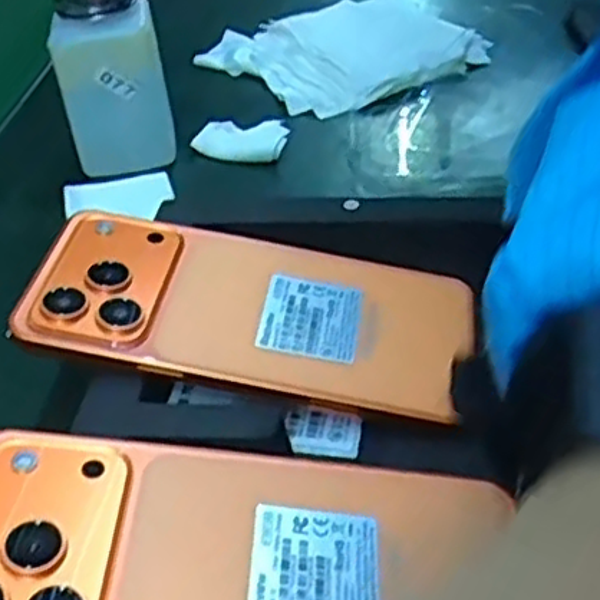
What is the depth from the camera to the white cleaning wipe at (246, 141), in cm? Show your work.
Edge pixels: (190, 143), (287, 141)
Real size across the line of sight ≈ 5.4 cm
Size in pixels = √((287 − 190)² + (143 − 141)²) = 97 px
Focal length ≈ 840 px
Depth = focal length × real size / size in pixels = 840 × 5.4 / 97 = 46.8 cm
